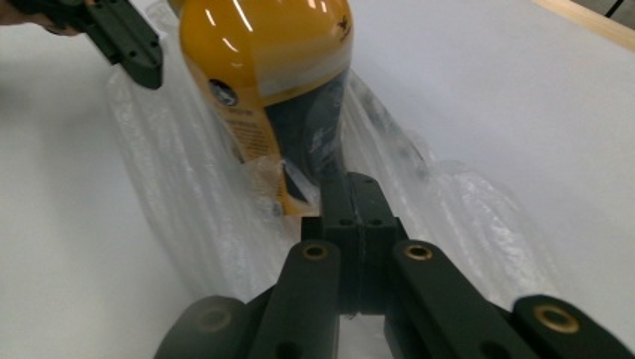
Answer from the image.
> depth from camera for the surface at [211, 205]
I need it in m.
Seen from the camera, the surface at [211, 205] lies at a depth of 0.214 m.
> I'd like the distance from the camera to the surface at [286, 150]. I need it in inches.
Looking through the camera, the surface at [286, 150] is about 5.0 in away.
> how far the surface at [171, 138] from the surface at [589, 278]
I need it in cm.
The surface at [171, 138] and the surface at [589, 278] sit about 28.3 cm from each other.
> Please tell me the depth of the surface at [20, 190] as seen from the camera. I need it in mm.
The surface at [20, 190] has a depth from the camera of 233 mm.
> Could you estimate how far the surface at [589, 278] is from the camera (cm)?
The range from the camera to the surface at [589, 278] is 17.7 cm.
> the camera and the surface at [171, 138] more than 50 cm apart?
No
